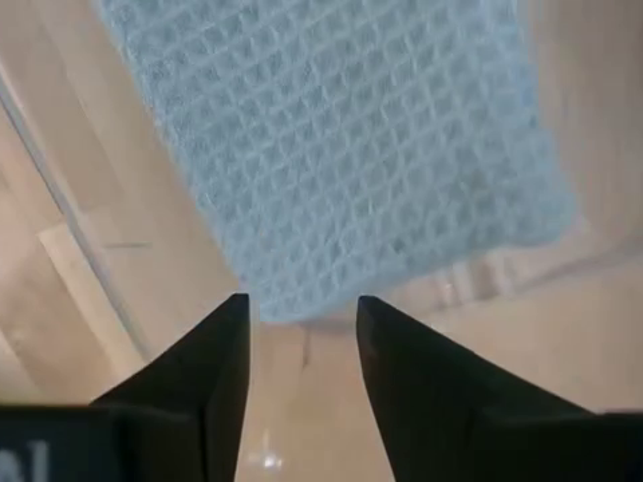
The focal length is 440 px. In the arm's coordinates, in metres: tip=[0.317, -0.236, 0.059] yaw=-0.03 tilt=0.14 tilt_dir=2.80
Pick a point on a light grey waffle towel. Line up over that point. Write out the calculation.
Light grey waffle towel: at (352, 147)
Spot straight below the gripper: (310, 243)
Error right in the image ~ 0.014 m
Error up in the image ~ 0.035 m
Image right, in the arm's axes = (cos(yaw), sin(yaw)) = (cos(-0.03), sin(-0.03)) = (1.000, -0.030)
Image up, in the arm's axes = (-sin(yaw), cos(yaw)) = (0.030, 1.000)
Move = error right * image right + error up * image up = 0.014 * (1.000, -0.030) + 0.035 * (0.030, 1.000) = (0.015, 0.035) m
Target = tip + move = (0.317, -0.236) + (0.015, 0.035) = (0.332, -0.201) m
Distance to move = sqrt(0.015**2 + 0.035**2) = 0.038 m
Lined up before moving (within 0.02 m)? 0.038 >= 0.02, so no
